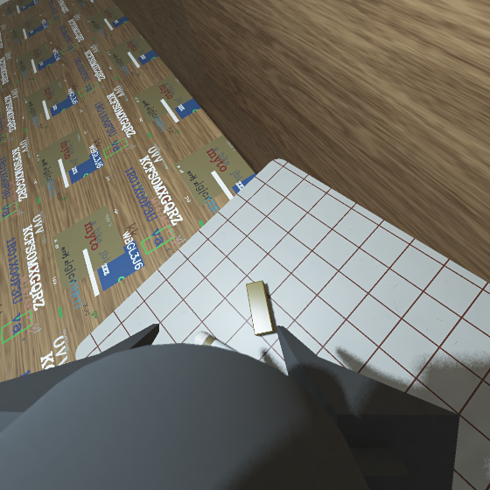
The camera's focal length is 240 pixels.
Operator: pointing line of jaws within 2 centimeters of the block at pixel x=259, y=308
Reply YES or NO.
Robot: NO.
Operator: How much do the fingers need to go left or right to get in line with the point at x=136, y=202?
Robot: Left by 16.5 centimeters.
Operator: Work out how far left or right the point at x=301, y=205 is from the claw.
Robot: Right by 10.0 centimeters.
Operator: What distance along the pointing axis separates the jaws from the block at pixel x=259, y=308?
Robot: About 14.5 centimeters.
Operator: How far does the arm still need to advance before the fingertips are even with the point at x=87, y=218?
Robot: About 30.0 centimeters.
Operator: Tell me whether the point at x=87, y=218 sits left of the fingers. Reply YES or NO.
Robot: YES.
